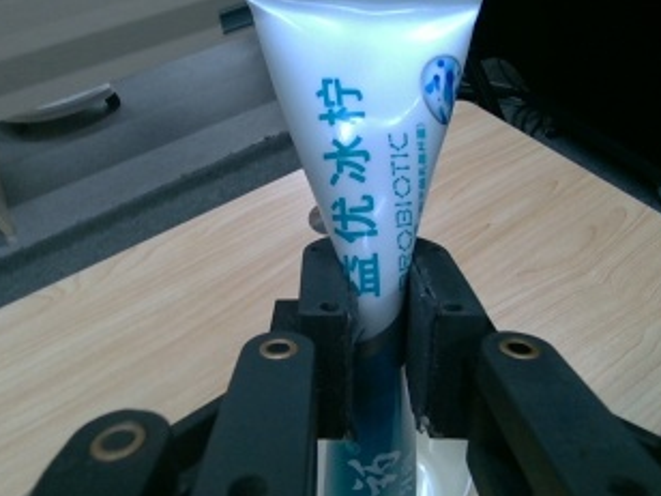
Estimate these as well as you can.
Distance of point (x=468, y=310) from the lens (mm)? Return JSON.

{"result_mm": 78}

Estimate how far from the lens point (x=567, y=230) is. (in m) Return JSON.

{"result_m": 0.431}

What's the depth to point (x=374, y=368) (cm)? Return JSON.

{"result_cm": 9.4}

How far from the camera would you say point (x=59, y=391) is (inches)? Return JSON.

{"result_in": 13.9}

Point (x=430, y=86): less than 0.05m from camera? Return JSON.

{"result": false}

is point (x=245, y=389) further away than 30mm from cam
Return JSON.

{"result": true}

